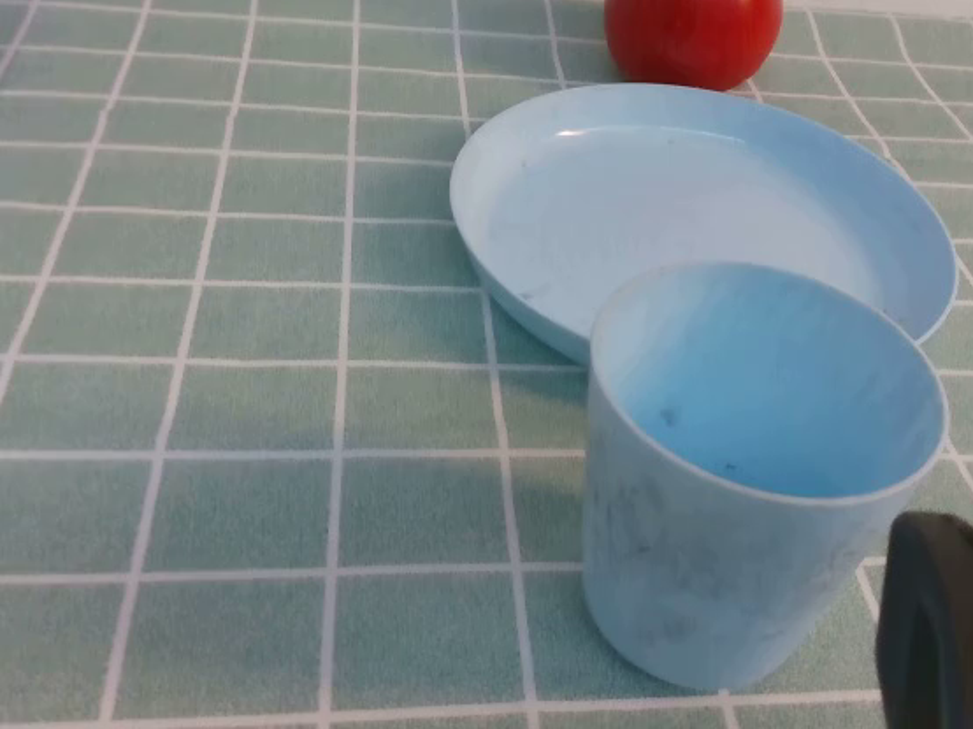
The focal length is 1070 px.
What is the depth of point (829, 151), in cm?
45.8
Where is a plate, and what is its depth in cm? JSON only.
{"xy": [703, 194], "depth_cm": 44.3}
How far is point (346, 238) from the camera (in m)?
0.395
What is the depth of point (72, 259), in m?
0.369
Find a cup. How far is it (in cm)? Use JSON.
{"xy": [759, 466], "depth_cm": 29.4}
